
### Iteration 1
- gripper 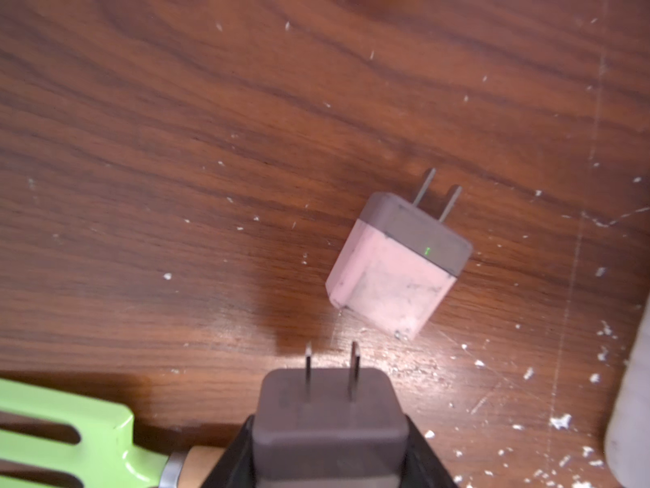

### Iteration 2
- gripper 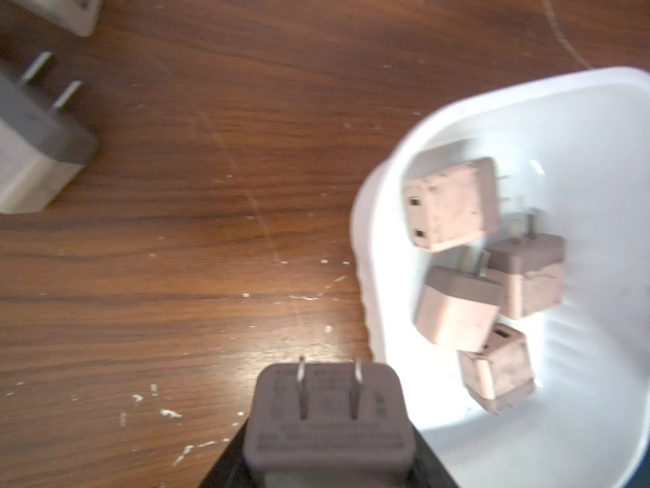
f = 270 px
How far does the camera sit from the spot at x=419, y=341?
7.7 inches.
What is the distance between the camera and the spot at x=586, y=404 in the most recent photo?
It's 7.6 inches away.
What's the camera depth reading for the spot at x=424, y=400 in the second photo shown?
Close to 8.1 inches.
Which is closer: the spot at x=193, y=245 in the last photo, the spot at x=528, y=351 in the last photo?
It's the spot at x=193, y=245 in the last photo.
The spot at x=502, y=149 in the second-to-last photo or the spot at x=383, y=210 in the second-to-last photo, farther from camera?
The farther one is the spot at x=502, y=149 in the second-to-last photo.
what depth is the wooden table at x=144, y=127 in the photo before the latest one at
4.2 inches from the camera.
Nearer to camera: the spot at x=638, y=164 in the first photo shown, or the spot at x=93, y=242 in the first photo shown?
The spot at x=93, y=242 in the first photo shown is closer.
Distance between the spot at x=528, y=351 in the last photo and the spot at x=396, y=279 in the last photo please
Estimated: 4.3 inches.
